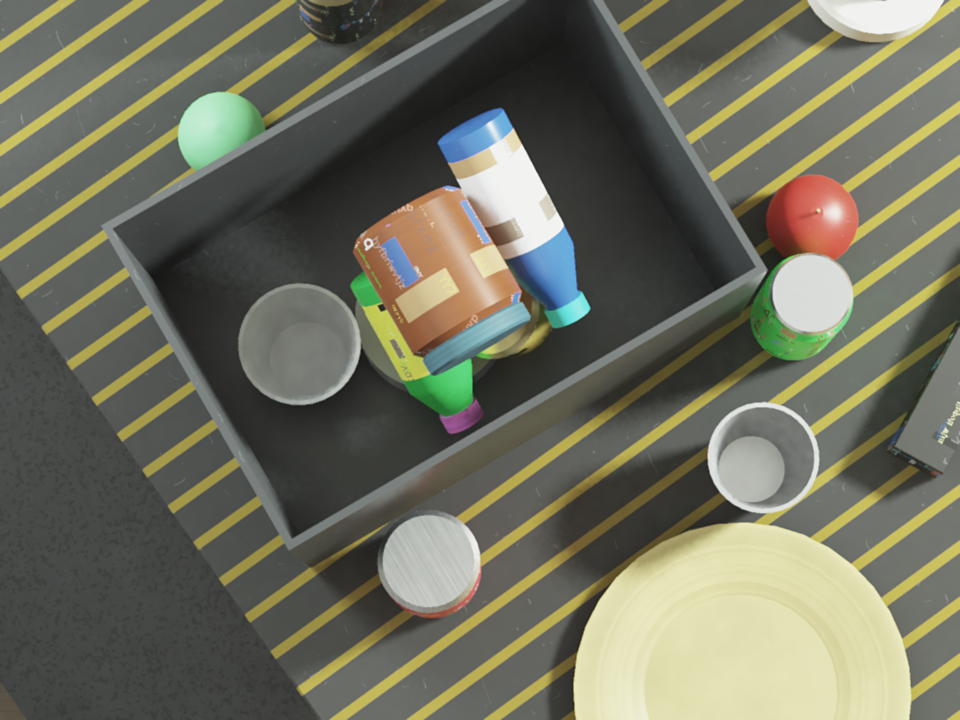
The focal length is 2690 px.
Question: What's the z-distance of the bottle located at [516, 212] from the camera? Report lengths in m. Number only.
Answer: 1.88

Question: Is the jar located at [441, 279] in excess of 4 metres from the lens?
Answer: nope

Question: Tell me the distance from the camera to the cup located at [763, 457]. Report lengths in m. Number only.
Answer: 2.05

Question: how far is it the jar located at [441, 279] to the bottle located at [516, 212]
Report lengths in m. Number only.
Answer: 0.08

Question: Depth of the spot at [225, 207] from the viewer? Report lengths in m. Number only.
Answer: 1.98

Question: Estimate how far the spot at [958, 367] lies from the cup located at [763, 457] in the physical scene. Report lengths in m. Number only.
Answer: 0.16

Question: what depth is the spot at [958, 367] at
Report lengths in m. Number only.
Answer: 2.02

